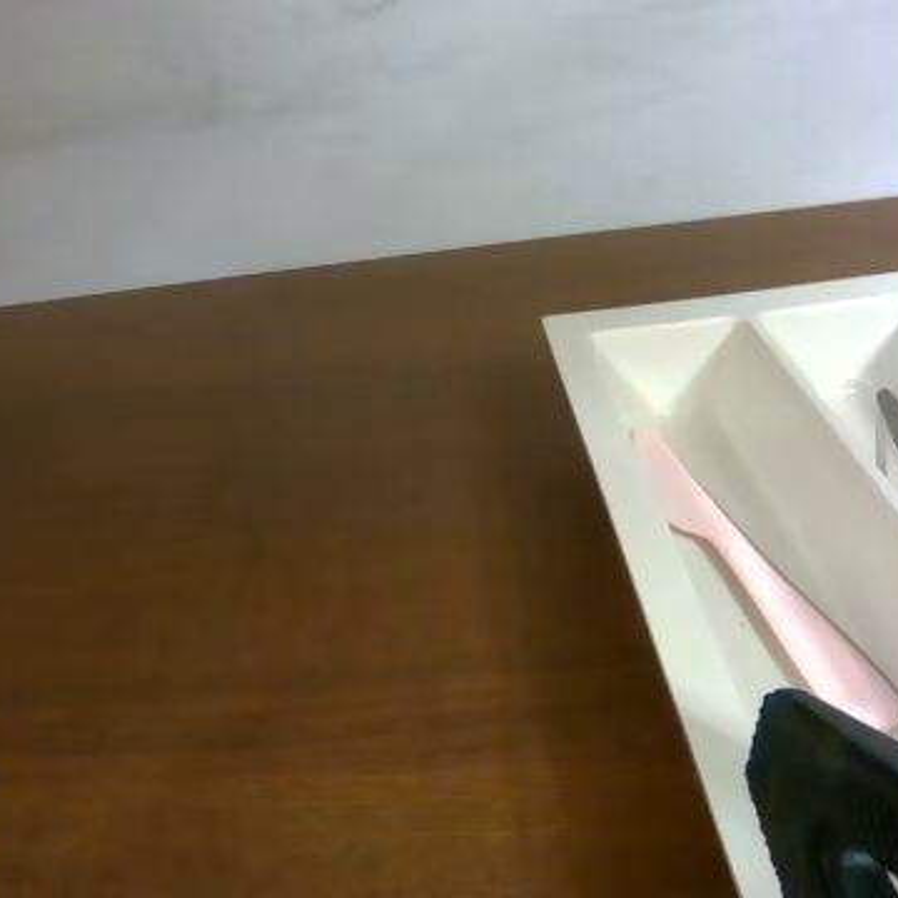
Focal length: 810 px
Input: left shift needed to align gripper with the pink utensil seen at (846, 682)?
Output: no
Input: Say how far the tool tip is from the tray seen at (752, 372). Give it in centimeters.
Output: approximately 33.2 cm
Input: How far does the hand need to go straight ahead to be even with the pink utensil? Give it in centimeters.
Output: approximately 13.7 cm
